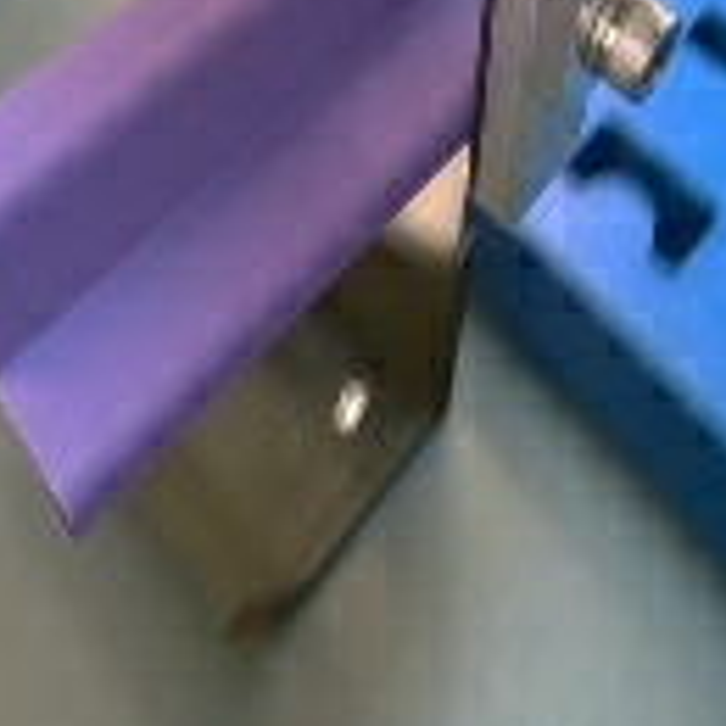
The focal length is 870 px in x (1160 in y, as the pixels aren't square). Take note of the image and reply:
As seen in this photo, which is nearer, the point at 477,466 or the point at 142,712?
the point at 142,712

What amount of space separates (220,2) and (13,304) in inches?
1.68

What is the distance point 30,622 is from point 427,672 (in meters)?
0.130

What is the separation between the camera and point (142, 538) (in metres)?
0.306

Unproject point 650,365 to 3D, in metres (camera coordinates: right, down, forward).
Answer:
(0.093, 0.000, 0.282)

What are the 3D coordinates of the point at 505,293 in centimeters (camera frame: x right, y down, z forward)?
(5.4, -2.0, 32.9)

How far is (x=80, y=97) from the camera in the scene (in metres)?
0.115

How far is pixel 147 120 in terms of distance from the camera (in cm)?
11.9

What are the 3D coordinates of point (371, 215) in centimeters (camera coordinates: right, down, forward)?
(0.1, -1.8, 13.6)

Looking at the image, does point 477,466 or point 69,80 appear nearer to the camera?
point 69,80

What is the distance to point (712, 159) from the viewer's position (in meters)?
0.316

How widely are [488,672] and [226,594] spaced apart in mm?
88

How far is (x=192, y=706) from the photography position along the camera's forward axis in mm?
285

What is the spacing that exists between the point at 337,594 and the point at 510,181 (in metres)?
0.183

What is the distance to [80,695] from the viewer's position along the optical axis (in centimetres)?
28.5

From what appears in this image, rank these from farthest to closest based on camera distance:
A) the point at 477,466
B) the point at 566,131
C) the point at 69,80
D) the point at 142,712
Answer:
the point at 477,466
the point at 142,712
the point at 566,131
the point at 69,80

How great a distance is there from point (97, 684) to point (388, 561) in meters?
0.098

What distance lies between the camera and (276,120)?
5.36 inches

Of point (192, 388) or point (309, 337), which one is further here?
point (309, 337)

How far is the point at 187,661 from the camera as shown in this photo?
0.952 ft

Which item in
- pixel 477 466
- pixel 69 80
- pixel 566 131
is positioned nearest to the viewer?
pixel 69 80

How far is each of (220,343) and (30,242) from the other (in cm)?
2.7

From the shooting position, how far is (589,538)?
12.19 inches
